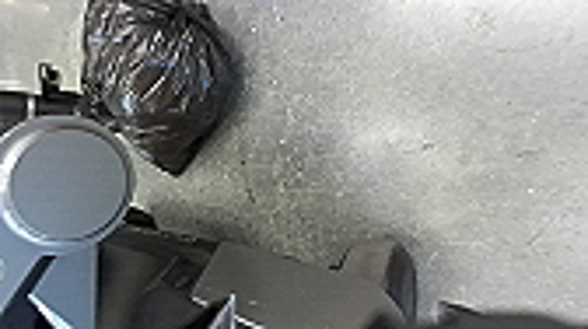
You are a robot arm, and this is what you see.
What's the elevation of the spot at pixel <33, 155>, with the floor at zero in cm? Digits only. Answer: 34.5
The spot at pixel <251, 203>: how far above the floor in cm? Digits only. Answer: 0.0
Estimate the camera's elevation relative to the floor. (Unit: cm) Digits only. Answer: 45.1
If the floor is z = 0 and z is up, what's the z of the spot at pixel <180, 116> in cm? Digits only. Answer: 10.6
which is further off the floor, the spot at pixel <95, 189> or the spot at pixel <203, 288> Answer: spot at pixel <95, 189>
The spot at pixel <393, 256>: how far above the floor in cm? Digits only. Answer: 8.7
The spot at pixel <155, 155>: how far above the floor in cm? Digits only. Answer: 9.6
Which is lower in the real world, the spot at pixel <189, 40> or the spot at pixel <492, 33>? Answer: spot at pixel <492, 33>
